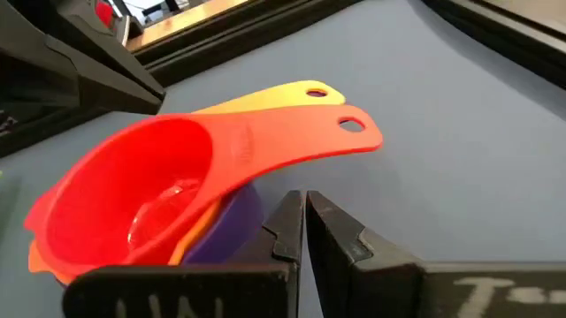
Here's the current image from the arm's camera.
The gripper is lined up with the purple cup once it moves 2.7 centimetres left and 0.6 centimetres down.
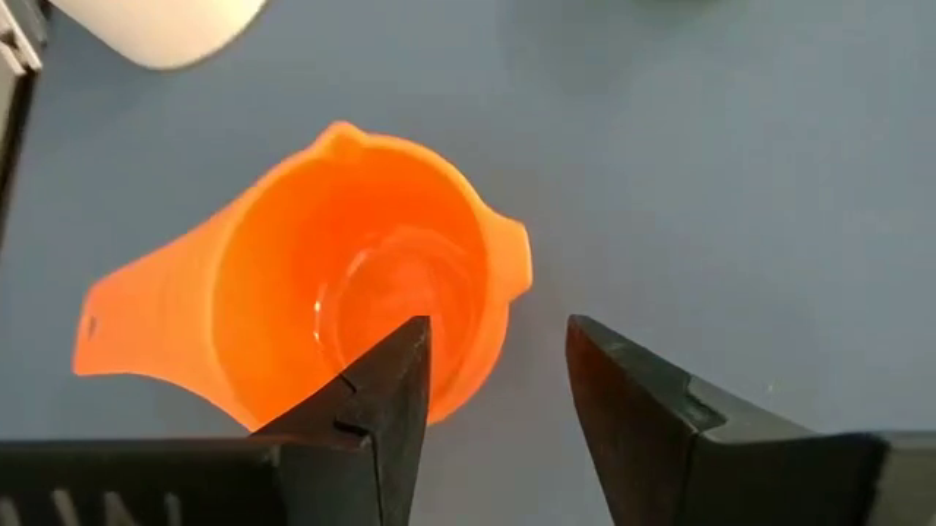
The gripper is lined up with the small orange plastic measuring cup once it moves 4.3 centimetres left and 0.9 centimetres up.
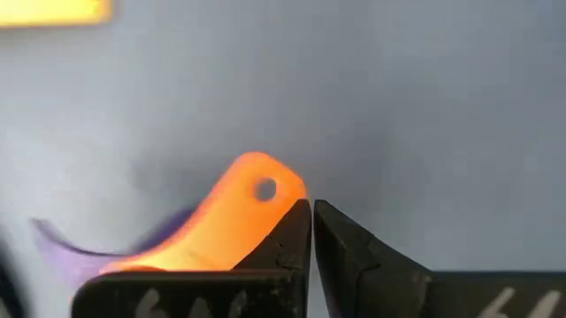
The gripper is lined up with the small orange plastic measuring cup at (234, 219) once it moves 3.9 centimetres left and 2.9 centimetres down.
